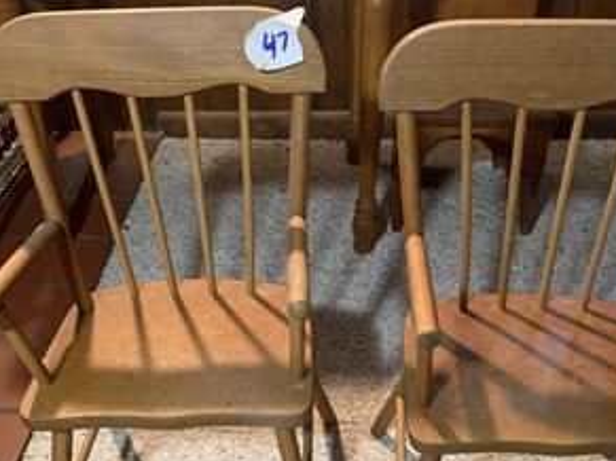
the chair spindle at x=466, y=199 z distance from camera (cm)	120.3
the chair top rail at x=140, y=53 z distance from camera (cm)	116.3
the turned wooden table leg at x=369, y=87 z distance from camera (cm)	165.7
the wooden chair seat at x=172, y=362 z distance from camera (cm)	122.5
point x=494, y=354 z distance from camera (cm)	123.7
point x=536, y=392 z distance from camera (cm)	118.9
